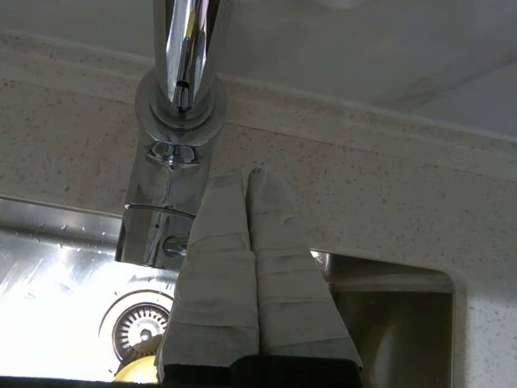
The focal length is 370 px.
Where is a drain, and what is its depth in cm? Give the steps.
Location: (140, 326)
Edge pixels: (125, 363), (149, 304)
Span in the image = √((149 - 125)² + (363 - 304)²) = 64 px
True span ≈ 7.4 cm
Distance = focal length × true span / span in the image = 370 × 7.4 / 64 = 42.8 cm
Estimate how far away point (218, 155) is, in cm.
27.9
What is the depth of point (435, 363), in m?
0.300
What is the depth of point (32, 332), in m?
0.439
